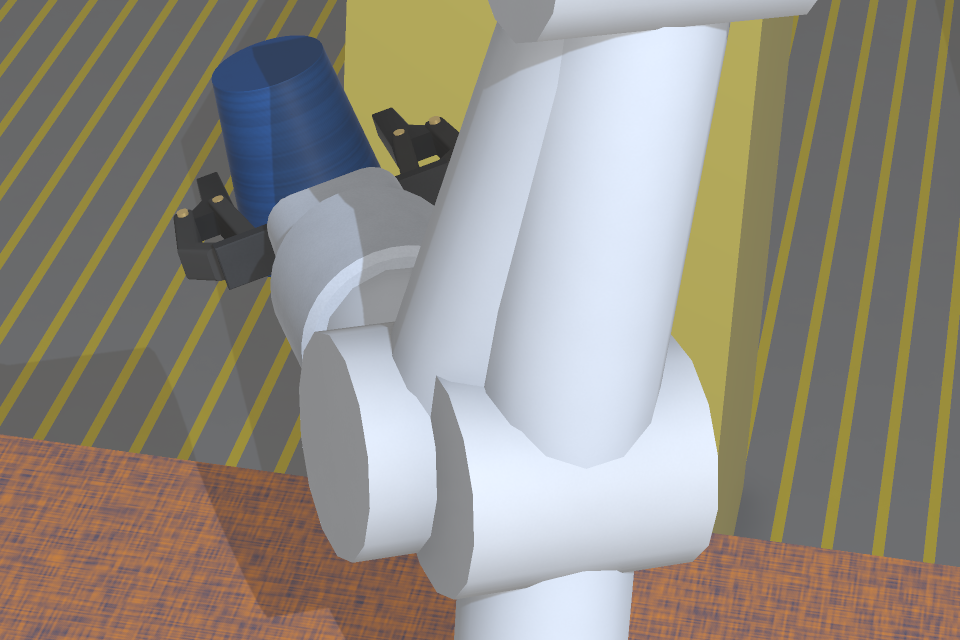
depth at the spot at x=111, y=129 (centimeters) = 308.0
closest to lens, the spot at x=330, y=479 or the spot at x=818, y=180 = spot at x=330, y=479
the spot at x=453, y=397 camera distance (centimeters) = 104.3
Distance (the spot at x=239, y=188, the spot at x=111, y=129) (centimeters) = 177.9
